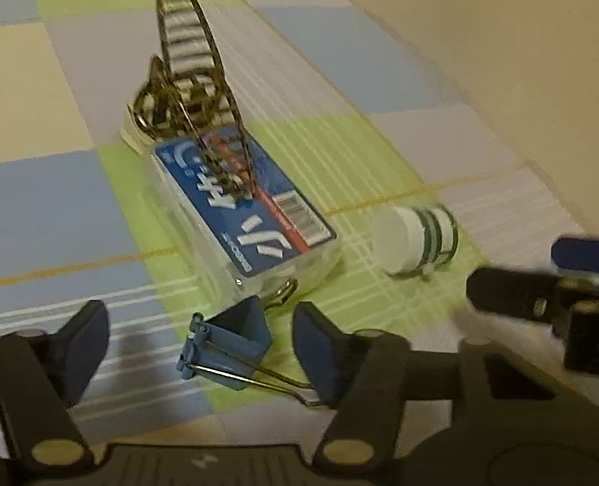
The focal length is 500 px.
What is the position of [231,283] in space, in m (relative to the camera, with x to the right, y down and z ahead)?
(-0.025, 0.015, 0.182)

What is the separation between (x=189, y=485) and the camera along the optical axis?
2.23 inches

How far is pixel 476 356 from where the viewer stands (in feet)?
0.301

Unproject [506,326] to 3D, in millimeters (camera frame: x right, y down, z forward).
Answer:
(111, 45, 244)

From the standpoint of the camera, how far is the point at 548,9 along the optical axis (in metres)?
0.298

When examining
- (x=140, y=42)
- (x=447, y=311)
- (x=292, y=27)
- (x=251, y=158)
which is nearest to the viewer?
(x=251, y=158)

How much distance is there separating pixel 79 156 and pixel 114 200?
3.5 cm

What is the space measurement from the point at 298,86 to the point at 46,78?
6.42 inches

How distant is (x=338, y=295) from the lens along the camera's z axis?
0.224 m

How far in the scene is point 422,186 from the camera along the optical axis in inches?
11.50

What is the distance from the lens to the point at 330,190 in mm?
265

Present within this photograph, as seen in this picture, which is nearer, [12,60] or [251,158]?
[251,158]

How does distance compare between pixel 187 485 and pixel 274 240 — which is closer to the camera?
pixel 187 485

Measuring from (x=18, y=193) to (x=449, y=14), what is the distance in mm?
349

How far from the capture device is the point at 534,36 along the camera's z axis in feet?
1.038

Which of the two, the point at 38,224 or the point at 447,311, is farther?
the point at 447,311

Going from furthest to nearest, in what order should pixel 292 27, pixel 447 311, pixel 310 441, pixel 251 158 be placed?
pixel 292 27
pixel 447 311
pixel 251 158
pixel 310 441

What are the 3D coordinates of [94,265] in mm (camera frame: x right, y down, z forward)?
(-85, 10, 194)

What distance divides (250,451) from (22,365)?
0.046m

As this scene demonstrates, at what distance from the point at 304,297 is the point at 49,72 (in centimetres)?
20.1

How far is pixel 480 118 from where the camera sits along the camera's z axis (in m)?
0.370

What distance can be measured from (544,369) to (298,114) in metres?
0.208

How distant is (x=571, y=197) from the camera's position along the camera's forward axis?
1.089 feet
